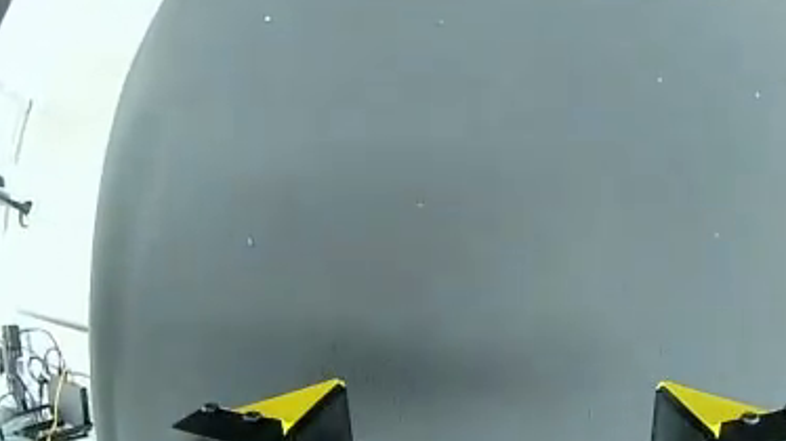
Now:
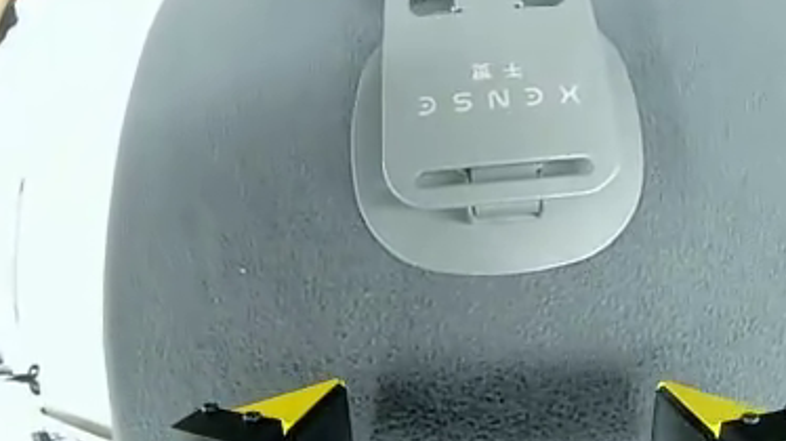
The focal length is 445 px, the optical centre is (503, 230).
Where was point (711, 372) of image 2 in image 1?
out of view
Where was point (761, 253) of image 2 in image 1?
out of view
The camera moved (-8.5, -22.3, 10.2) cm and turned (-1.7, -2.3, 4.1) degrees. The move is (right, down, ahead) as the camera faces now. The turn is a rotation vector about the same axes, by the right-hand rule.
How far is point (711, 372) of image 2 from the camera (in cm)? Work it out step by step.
Same point in image 1: out of view, so can't triangulate
Estimated depth: about 11.4 cm
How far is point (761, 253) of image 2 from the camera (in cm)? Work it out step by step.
Same point in image 1: out of view, so can't triangulate
Estimated depth: about 11.9 cm
